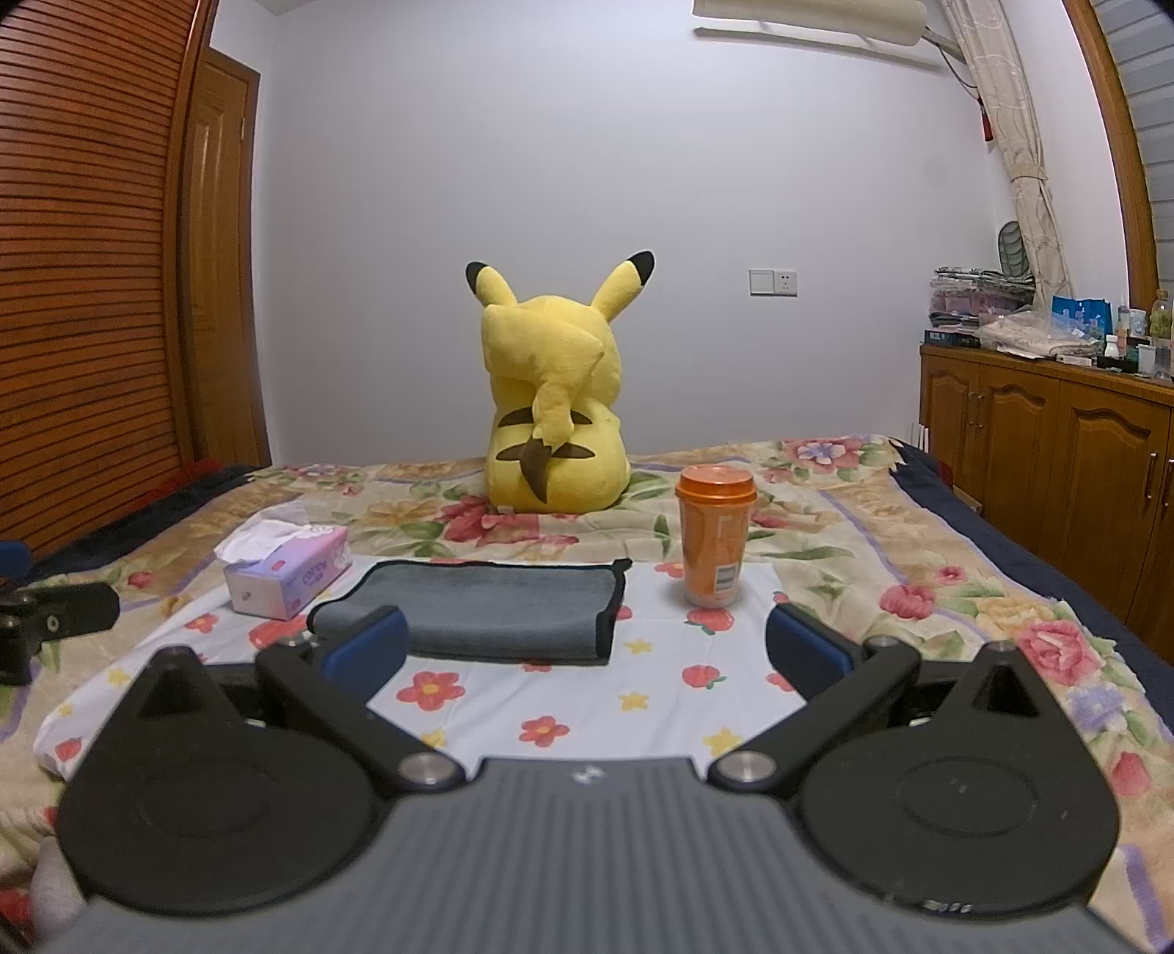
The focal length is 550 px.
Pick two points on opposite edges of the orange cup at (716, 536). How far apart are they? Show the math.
Real size ~ 6.6 cm
Opposite edges: (682, 536), (746, 536)
Apparent size = 746 - 682 = 64 px
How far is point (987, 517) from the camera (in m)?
1.383
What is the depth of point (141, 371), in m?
0.796
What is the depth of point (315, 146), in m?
1.660
